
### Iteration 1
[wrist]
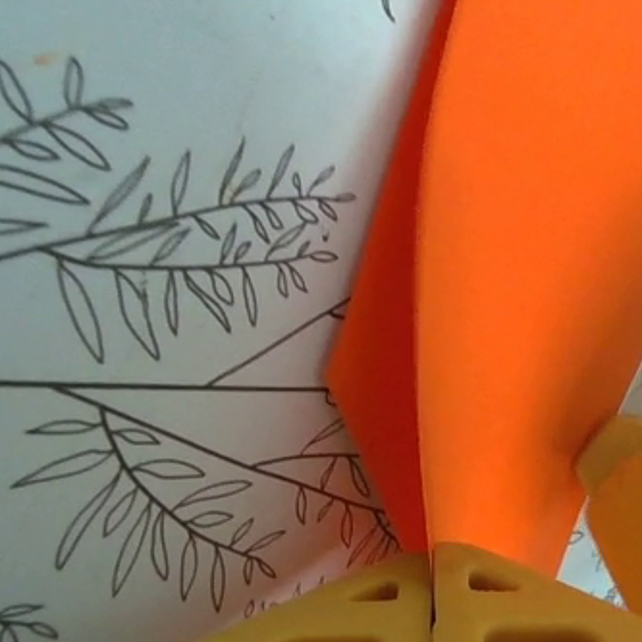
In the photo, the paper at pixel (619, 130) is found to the right of the gripper.
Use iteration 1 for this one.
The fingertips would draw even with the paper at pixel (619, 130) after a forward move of 5.0 centimetres.

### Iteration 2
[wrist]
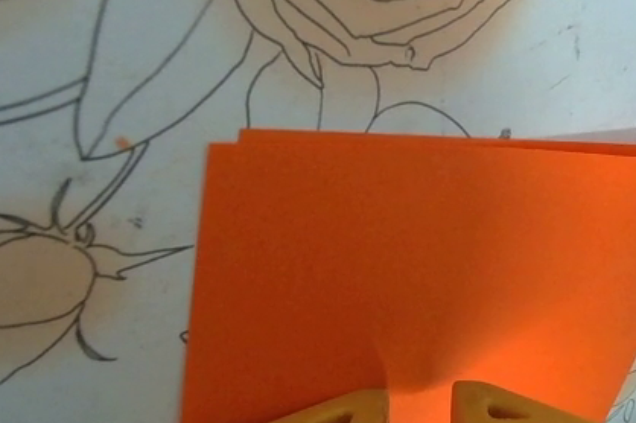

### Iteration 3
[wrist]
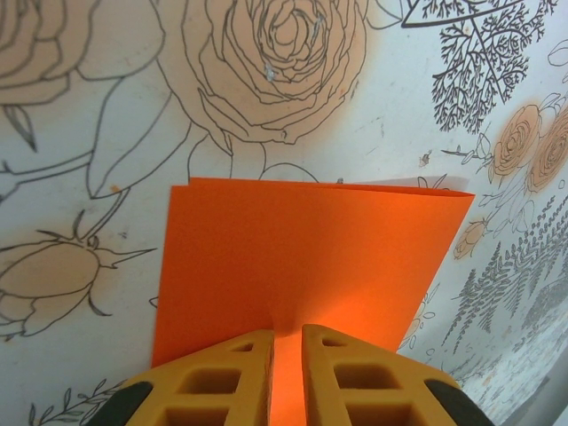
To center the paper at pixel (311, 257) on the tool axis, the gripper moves 0.6 centimetres right and 2.5 centimetres up.

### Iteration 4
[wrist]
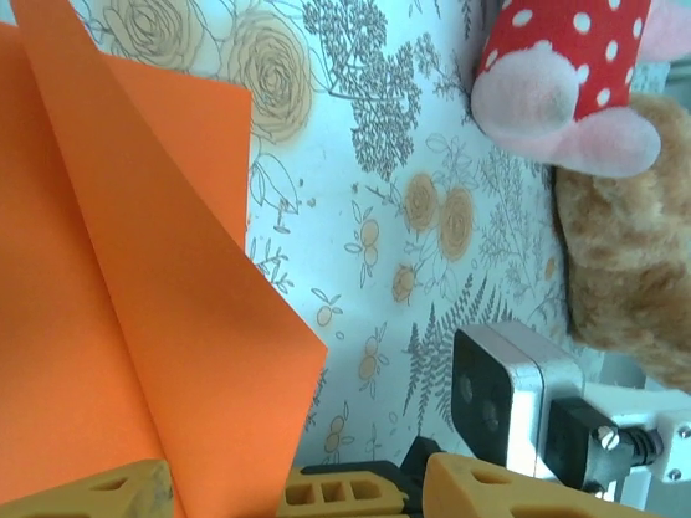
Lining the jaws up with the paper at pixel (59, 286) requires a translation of 5.7 centimetres left and 2.4 centimetres up.
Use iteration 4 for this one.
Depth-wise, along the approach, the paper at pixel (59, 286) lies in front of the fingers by 3.7 centimetres.
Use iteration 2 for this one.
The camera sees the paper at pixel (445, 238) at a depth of 8.3 centimetres.
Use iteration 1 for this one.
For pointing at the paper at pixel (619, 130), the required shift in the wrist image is up.
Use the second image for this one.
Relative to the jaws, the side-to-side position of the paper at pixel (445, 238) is 0.3 centimetres right.
